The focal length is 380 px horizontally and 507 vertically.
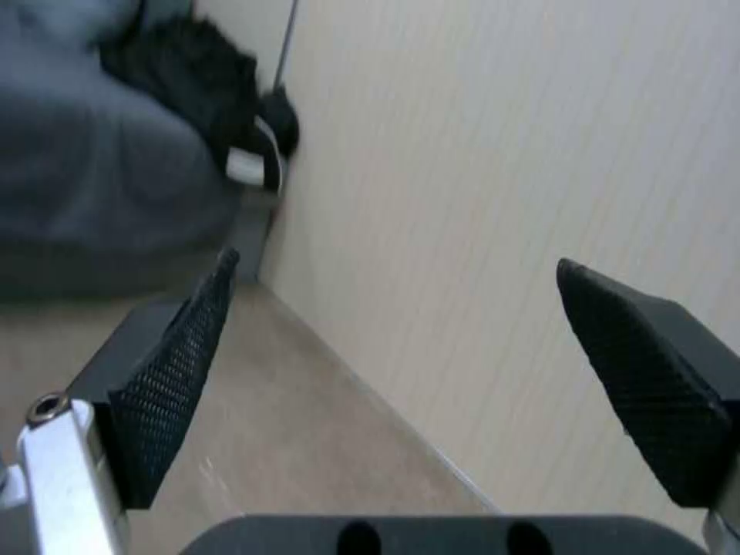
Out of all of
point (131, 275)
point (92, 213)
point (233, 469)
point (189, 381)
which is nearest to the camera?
point (189, 381)

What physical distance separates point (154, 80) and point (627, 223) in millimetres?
959

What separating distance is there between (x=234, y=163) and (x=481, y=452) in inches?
26.90

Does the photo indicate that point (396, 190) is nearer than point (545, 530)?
No

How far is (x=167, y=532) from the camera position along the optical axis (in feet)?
1.462

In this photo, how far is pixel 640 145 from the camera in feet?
1.942

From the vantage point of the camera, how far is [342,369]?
2.949ft

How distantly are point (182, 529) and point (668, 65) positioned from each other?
0.840m

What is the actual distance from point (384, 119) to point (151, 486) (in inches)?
32.40

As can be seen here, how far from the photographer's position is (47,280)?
65.5 centimetres

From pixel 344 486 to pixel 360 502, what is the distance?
3.3cm

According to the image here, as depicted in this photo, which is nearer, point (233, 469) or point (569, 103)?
point (233, 469)

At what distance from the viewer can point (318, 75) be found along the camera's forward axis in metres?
0.939

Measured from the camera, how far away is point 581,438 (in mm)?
644

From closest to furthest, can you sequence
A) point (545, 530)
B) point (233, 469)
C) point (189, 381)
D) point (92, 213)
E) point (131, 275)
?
1. point (545, 530)
2. point (189, 381)
3. point (233, 469)
4. point (92, 213)
5. point (131, 275)

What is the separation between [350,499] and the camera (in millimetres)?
604

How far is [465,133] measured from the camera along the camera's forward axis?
74.5cm

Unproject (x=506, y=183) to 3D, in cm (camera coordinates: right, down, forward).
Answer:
(25.2, -13.4, 70.4)

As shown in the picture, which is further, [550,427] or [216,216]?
[216,216]

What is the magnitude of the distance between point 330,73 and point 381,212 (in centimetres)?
29.7

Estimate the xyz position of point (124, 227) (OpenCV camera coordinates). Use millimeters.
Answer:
(-452, -70, 686)

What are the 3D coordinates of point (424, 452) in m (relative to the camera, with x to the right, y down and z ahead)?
(0.109, 0.270, 0.783)

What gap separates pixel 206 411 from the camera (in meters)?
0.624
